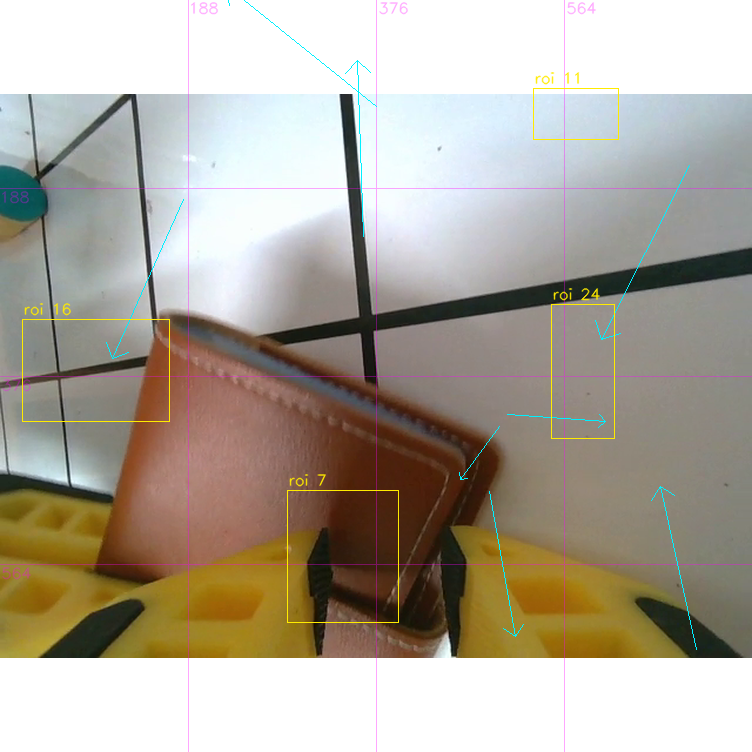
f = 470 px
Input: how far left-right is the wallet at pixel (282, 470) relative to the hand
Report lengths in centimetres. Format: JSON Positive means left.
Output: {"left_cm": 2.1}
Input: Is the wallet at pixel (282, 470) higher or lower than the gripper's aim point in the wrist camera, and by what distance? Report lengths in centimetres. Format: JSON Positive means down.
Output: {"down_cm": -1.5}
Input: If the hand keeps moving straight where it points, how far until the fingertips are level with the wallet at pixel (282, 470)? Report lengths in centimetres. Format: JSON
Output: {"value_cm": 0.7}
